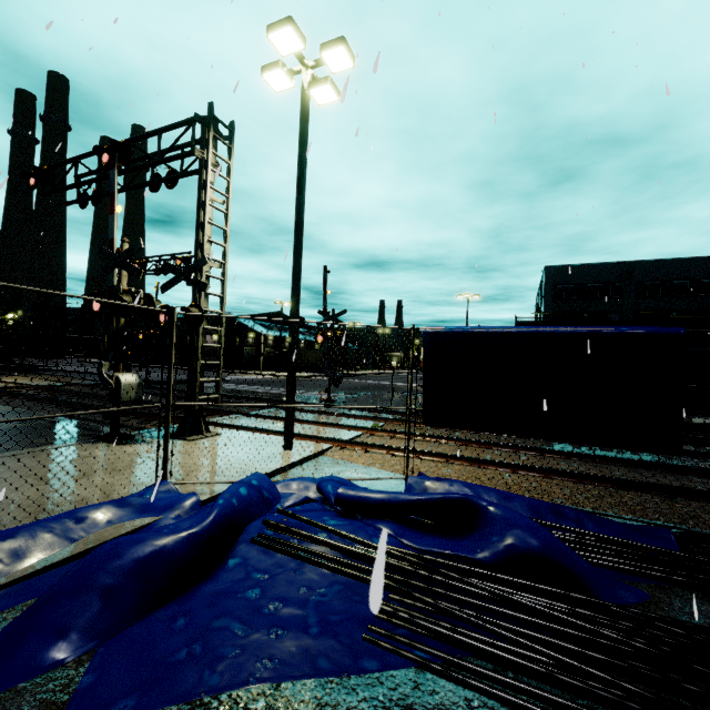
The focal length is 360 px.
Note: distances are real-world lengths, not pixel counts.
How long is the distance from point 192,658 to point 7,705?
116 centimetres

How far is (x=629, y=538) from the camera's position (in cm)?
502

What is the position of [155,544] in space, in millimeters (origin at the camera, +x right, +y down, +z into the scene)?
(-2009, 1909, 3582)

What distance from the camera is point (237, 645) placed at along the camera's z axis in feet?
9.61

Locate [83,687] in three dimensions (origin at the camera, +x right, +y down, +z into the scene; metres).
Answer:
(-1.94, 2.37, 2.54)

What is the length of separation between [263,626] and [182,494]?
3.26 m

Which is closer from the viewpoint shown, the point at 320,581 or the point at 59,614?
the point at 59,614

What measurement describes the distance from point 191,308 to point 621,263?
4758 cm

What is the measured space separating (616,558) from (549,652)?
2.28 m

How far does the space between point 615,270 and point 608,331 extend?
44297mm

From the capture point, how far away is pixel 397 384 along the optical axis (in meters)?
41.5

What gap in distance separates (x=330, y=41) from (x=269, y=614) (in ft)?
36.5

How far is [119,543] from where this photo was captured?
354 centimetres

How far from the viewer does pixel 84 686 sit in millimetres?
2545

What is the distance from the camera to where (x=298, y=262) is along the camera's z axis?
8.95 metres

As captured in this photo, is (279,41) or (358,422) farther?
(358,422)

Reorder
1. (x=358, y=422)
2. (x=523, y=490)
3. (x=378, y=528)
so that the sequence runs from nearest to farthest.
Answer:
(x=378, y=528) → (x=523, y=490) → (x=358, y=422)

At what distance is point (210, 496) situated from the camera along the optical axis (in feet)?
19.0

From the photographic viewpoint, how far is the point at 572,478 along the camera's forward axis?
24.0 ft

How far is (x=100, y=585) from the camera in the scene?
3184mm

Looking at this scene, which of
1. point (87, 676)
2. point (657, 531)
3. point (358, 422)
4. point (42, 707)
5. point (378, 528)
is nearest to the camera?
point (42, 707)

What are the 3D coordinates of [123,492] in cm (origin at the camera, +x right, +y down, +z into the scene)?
(-378, 224, 580)
